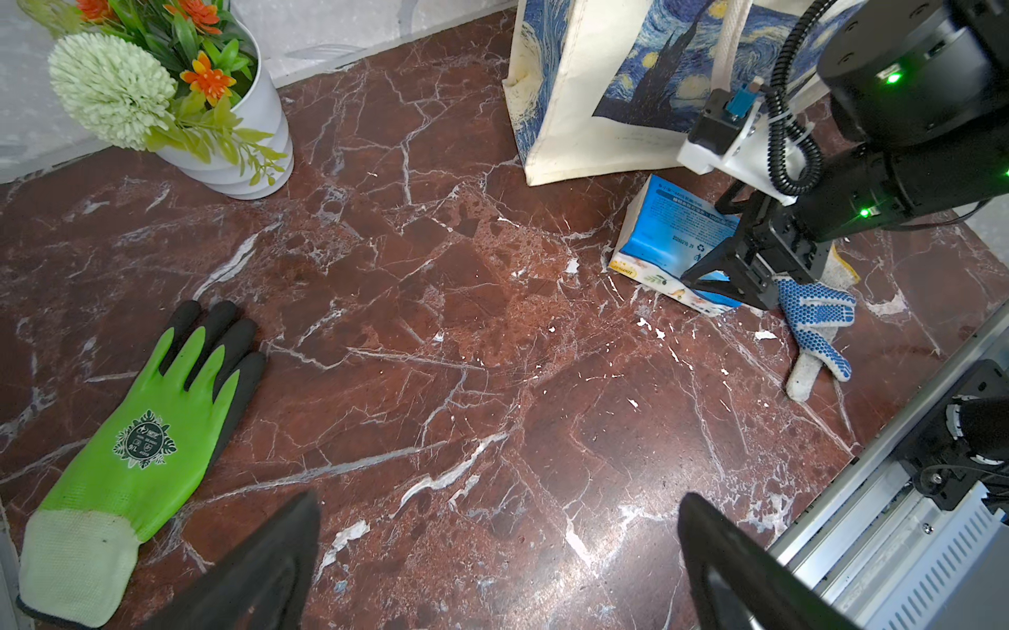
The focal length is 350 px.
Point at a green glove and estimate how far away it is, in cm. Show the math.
Position in the image: (127, 482)
Endpoints: (94, 434), (188, 497)
Size in the image = sqrt((188 - 94)^2 + (497 - 434)^2) = 113 px
Physical size ≈ 9.2 cm
Depth = focal length * physical size / size in the image = 350 * 9.2 / 113 = 28.5 cm
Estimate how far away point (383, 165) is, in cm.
42.3
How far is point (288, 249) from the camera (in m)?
0.380
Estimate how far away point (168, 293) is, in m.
0.352
